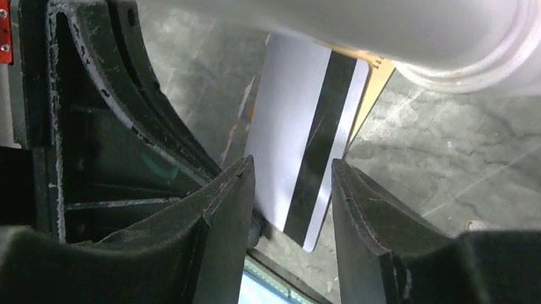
### Looking at this frame, how far are the fingertips from the white credit card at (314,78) in meters?
~0.038 m

